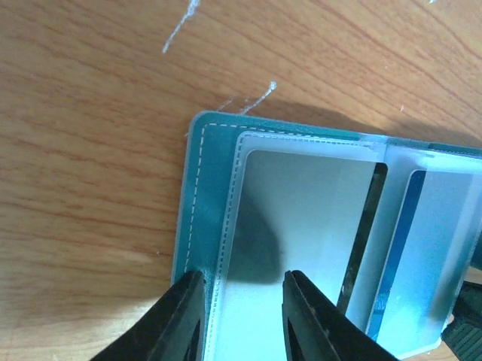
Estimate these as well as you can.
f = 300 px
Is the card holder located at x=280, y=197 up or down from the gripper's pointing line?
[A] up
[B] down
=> A
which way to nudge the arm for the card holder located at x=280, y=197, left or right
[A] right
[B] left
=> A
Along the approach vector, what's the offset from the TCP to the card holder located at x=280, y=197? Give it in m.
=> 0.011m
